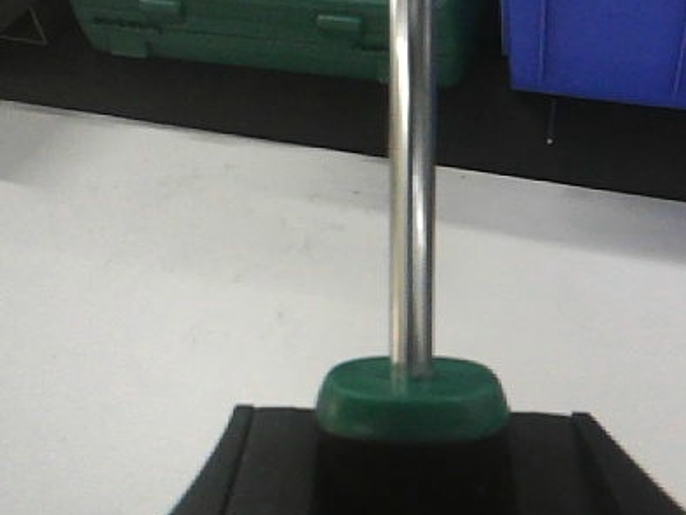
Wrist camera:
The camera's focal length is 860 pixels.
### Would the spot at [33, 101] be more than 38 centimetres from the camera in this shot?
yes

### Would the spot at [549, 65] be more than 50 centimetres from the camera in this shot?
yes

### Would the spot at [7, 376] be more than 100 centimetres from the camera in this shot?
no

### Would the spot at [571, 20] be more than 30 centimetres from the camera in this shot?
yes

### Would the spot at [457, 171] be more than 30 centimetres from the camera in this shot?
yes

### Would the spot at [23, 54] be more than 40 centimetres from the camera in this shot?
yes

